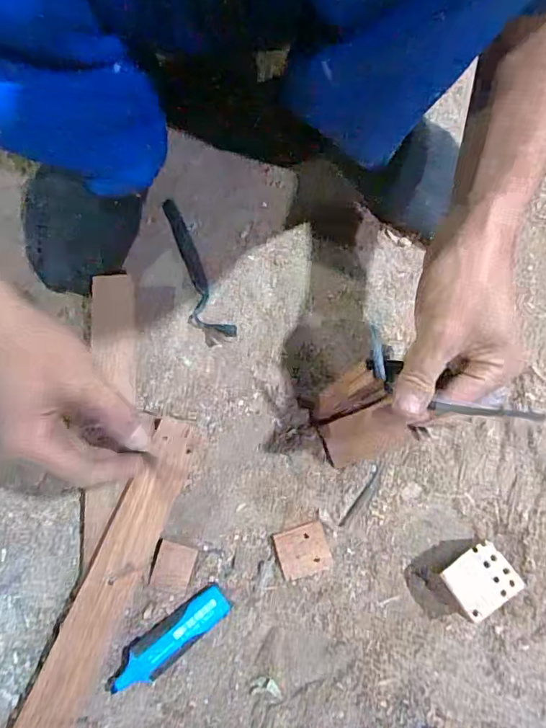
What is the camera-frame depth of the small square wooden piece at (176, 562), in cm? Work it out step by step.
Edges: (179, 543), (165, 592)
Actual size across the view ≈ 3.8 cm
Apparent size = √((179 - 165)² + (592 - 543)²) = 51 px
Focal length ≈ 500 px
Distance from the camera = focal length × actual size / apparent size = 500 × 3.8 / 51 = 37.3 cm
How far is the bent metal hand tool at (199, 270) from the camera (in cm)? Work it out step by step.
Edges: (162, 202), (229, 337)
Actual size across the view ≈ 13.5 cm
Apparent size = √((229 - 162)² + (337 - 202)²) = 151 px
Distance from the camera = focal length × actual size / apparent size = 500 × 13.5 / 151 = 44.7 cm
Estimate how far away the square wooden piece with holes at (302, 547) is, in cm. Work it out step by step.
Edges: (277, 559), (328, 543)
Actual size across the view ≈ 4.1 cm
Apparent size = √((328 - 277)² + (559 - 543)²) = 53 px
Distance from the camera = focal length × actual size / apparent size = 500 × 4.1 / 53 = 38.7 cm
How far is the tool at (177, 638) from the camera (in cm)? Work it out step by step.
Edges: (110, 690), (222, 591)
Actual size across the view ≈ 10.9 cm
Apparent size = √((222 - 110)² + (690 - 591)²) = 149 px
Distance from the camera = focal length × actual size / apparent size = 500 × 10.9 / 149 = 36.6 cm
